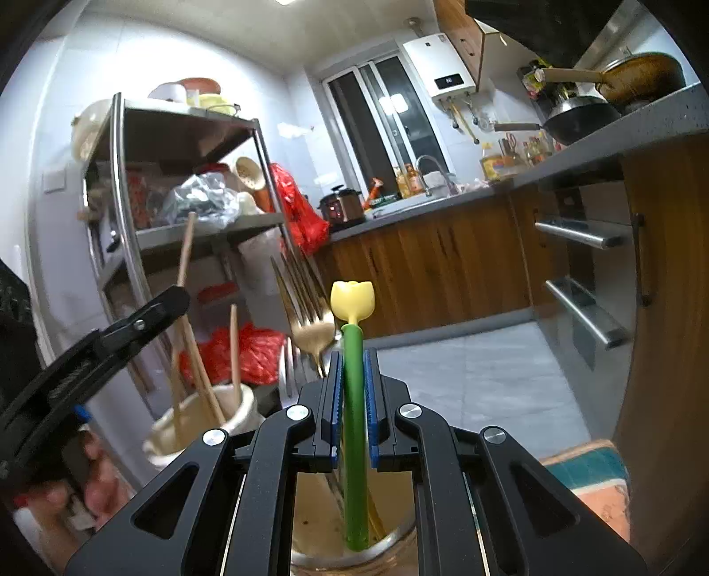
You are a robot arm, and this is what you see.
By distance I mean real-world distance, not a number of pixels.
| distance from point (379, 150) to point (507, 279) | 1.42 m |
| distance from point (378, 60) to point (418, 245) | 1.78 m |
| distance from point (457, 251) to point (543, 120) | 1.07 m |
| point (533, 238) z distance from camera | 0.97 m |
